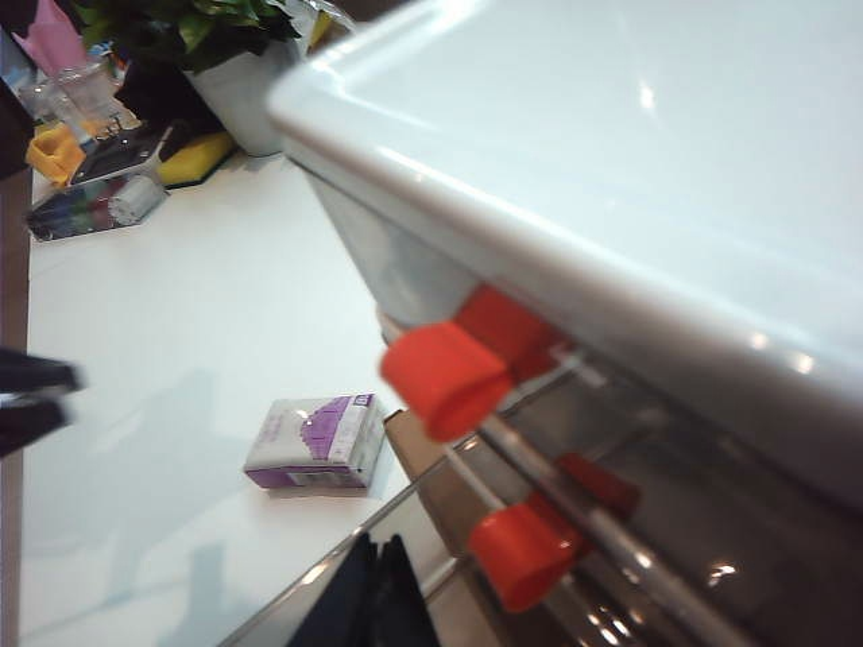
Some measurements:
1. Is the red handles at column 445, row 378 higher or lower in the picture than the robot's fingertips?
Higher.
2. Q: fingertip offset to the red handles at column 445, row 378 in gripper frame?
Right 1.0 centimeters, up 3.3 centimeters, forward 0.3 centimeters.
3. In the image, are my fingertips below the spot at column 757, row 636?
No.
